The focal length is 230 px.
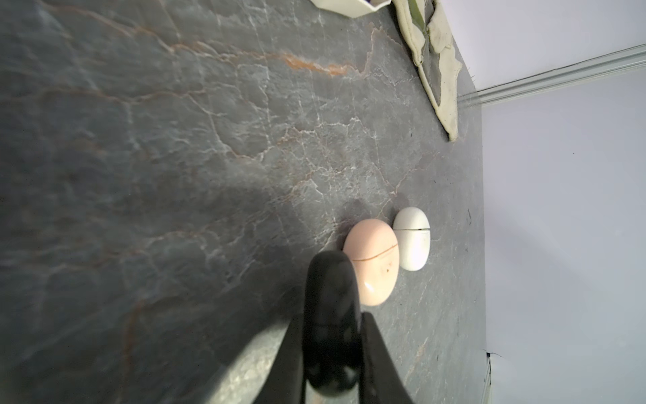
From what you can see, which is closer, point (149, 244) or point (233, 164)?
point (149, 244)

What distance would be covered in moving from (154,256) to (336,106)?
0.115 meters

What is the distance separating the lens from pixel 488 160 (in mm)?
669

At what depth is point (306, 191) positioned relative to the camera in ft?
0.389

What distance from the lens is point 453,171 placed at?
362mm

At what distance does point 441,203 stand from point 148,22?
32.3cm

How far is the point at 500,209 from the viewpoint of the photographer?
650 mm

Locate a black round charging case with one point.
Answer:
(330, 297)

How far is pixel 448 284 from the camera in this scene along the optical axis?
32.6 centimetres

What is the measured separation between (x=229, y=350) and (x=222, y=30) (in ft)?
0.376

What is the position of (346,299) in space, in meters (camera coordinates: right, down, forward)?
(0.007, 0.032, 0.078)

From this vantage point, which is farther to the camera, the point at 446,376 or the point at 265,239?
the point at 446,376

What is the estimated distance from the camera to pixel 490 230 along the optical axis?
0.666m

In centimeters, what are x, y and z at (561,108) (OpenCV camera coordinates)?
(60.1, -21.7, 57.9)

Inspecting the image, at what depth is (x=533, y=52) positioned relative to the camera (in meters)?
0.497

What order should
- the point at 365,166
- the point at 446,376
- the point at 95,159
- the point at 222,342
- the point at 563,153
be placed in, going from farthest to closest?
the point at 563,153
the point at 446,376
the point at 365,166
the point at 222,342
the point at 95,159

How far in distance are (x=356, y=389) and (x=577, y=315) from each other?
754mm

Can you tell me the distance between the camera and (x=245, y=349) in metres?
0.092
